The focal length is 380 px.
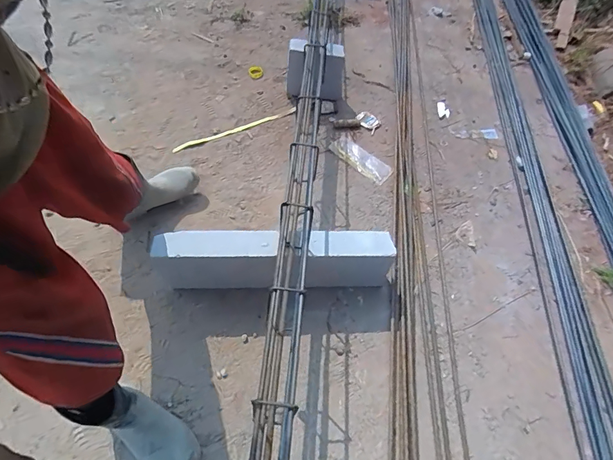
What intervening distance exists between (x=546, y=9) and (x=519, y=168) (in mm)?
1185

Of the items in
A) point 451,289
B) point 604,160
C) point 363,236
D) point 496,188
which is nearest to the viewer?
point 363,236

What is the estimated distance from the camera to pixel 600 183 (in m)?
1.318

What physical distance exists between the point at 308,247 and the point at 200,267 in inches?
15.84

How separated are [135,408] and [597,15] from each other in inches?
101.19

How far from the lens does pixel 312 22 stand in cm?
142.8

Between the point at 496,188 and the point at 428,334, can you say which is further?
the point at 496,188

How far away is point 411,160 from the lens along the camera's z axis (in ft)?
4.519

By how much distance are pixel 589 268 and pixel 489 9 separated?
1535mm

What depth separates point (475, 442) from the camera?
2.936 ft

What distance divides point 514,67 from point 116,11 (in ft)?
6.183

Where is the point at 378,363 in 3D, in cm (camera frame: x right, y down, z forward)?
(19.9, 36.8, 104.0)

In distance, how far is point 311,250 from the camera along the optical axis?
0.965 m

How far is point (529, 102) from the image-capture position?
162.0 cm

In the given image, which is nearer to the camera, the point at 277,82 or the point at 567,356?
the point at 567,356

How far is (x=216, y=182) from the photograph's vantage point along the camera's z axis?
1.380 metres

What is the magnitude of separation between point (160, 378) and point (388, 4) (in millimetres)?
1984

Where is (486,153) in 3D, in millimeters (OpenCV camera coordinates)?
(701, -297, 1443)

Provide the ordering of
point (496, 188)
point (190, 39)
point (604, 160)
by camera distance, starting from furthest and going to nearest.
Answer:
point (190, 39) > point (604, 160) > point (496, 188)

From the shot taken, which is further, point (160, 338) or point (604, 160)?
point (604, 160)

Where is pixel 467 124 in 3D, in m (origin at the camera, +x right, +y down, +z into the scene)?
(0.670, -0.439, 1.550)

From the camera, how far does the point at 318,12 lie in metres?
1.439

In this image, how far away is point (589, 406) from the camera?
942mm
